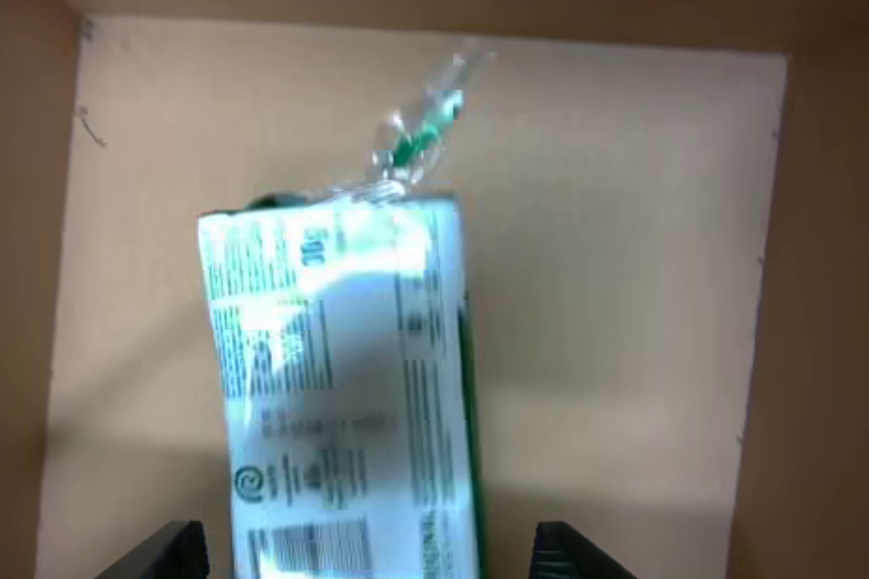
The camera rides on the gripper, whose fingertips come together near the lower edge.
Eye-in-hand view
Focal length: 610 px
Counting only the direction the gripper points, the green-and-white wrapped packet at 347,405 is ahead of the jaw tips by 1.4 inches.
